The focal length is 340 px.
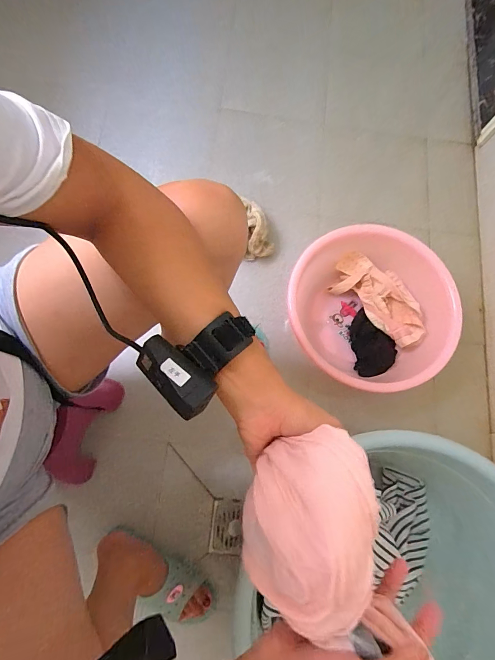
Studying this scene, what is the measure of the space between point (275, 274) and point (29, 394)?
57.1cm

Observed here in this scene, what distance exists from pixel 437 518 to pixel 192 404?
697 mm

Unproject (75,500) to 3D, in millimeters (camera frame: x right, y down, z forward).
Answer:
(-347, 344, 685)

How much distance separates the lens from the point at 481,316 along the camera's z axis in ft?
2.732

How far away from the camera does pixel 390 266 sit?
0.803 m

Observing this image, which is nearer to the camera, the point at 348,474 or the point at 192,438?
the point at 348,474

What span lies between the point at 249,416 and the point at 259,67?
1496 mm

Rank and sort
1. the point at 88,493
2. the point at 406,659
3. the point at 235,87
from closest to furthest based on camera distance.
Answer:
1. the point at 406,659
2. the point at 88,493
3. the point at 235,87

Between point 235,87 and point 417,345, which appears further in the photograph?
point 235,87

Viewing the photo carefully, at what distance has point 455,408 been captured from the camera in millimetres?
791

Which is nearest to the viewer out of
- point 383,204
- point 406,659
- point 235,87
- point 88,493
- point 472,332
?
point 406,659

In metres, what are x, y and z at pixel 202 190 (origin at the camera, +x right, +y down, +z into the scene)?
(-0.045, -0.141, 0.342)

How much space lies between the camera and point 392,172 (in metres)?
0.992

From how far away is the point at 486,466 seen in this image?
21.59 inches

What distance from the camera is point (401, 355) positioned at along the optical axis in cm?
78.8

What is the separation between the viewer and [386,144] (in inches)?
39.69

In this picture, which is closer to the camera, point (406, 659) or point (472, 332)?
point (406, 659)

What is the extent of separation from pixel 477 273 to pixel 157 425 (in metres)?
0.872

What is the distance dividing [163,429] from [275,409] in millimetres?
541

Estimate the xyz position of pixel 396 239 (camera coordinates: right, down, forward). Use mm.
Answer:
(331, -200, 753)

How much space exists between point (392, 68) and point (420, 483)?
152.7 cm

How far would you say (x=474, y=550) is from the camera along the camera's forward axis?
2.109ft

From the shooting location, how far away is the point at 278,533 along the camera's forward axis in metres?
0.243
